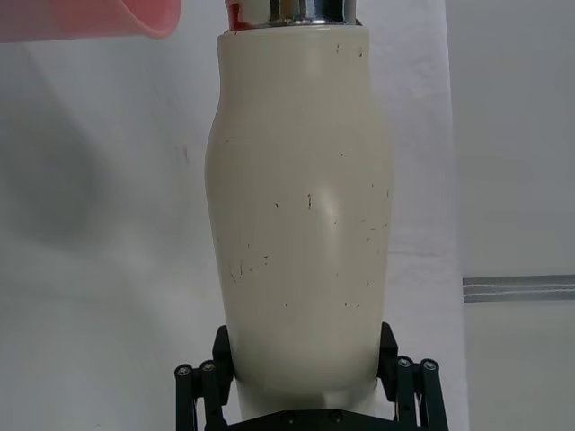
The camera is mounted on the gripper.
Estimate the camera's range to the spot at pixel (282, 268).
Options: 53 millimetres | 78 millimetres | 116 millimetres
116 millimetres
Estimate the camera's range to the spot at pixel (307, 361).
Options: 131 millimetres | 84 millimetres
131 millimetres
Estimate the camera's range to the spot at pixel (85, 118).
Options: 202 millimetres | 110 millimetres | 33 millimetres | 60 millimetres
202 millimetres
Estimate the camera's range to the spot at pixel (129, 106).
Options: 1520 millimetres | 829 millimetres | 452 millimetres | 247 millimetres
247 millimetres
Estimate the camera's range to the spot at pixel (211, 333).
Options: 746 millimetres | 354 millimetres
354 millimetres
